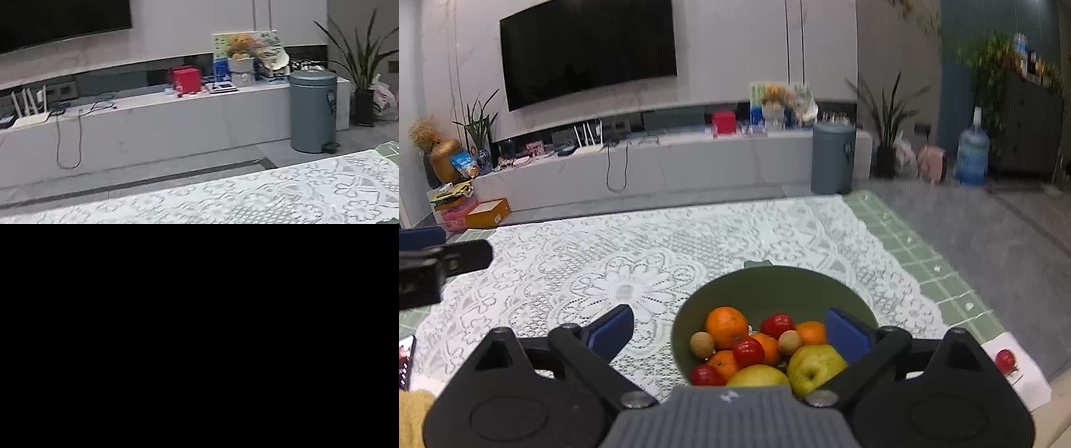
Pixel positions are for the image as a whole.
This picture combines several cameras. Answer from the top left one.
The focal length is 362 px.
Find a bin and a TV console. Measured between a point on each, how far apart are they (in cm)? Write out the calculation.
Bin: pixel (314, 111), depth ≈ 177.2 cm
TV console: pixel (133, 128), depth ≈ 176.9 cm
Gap across the image ≈ 91.6 cm
Depth gap = 177.2 - 176.9 = 0.3 cm
Total distance = √(gap across the image² + depth gap²) = √(91.6² + 0.3²) = 91.6 cm
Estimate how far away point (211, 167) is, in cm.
180.0
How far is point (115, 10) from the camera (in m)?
1.677
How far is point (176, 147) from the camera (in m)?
1.870
